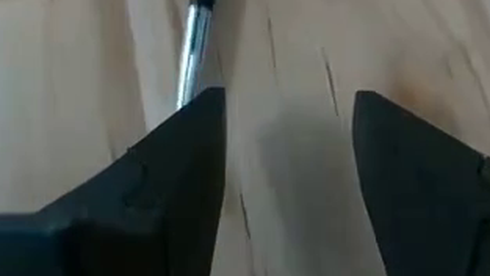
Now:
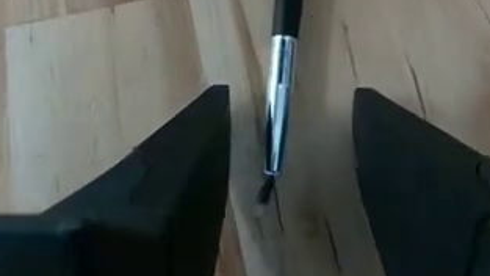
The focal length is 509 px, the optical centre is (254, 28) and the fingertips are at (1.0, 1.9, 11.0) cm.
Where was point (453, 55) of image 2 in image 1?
[363, 49]
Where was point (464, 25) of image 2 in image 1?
[374, 22]
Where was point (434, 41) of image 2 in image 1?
[347, 36]
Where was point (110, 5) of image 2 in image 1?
out of view
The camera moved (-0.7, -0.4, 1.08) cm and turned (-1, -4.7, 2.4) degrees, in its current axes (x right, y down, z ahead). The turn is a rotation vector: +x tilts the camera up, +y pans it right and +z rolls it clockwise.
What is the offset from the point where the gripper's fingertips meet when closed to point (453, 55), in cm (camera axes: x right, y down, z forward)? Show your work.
Same point in image 1: (363, 49)
Lens distortion: small
Corrected for the turn = (363, 49) rotated by (1, 4.7, -2.4) degrees = (408, 35)
Disparity in x = 408 - 453 = -45 px
Pixels from centre = 408 - 254 = 154 px
Depth = (focal length * move right - pixels from centre * move ahead) / disparity = (509 * (-0.7) - 154 * 1.08) / (-45) = (-356.3 - 166.32) / (-45) = -522.62 / (-45) = 11.6 cm
Right of the camera = (x - centre x) * depth / focal length = (453 - 254) * 11.6 / 509 = 4.5 cm
Down from the camera = (y - centre y) * depth / focal length = (55 - 28) * 11.6 / 509 = 0.6 cm
Offset = (right, down, depth) - fingertips = (4.5, 0.6, 11.6) - (1.0, 1.9, 11.0) = (3.5, -1.3, 0.6) cm
Is that point where the fingertips would close? maybe
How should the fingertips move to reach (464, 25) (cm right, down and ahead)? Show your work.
Same point in image 1: (374, 22)
Lens distortion: small
Corrected for the turn = (374, 22) rotated by (1, 4.7, -2.4) degrees = (419, 7)
Disparity in x = 419 - 464 = -45 px
Pixels from centre = 419 - 254 = 165 px
Depth = (focal length * move right - pixels from centre * move ahead) / disparity = (509 * (-0.7) - 165 * 1.08) / (-45) = (-356.3 - 178.2) / (-45) = -534.5 / (-45) = 11.9 cm
Right of the camera = (x - centre x) * depth / focal length = (464 - 254) * 11.9 / 509 = 4.9 cm
Down from the camera = (y - centre y) * depth / focal length = (25 - 28) * 11.9 / 509 = -0.1 cm
Offset = (right, down, depth) - fingertips = (4.9, -0.1, 11.9) - (1.0, 1.9, 11.0) = (3.9, -2.0, 0.9) cm
Is that point where the fingertips would close? no
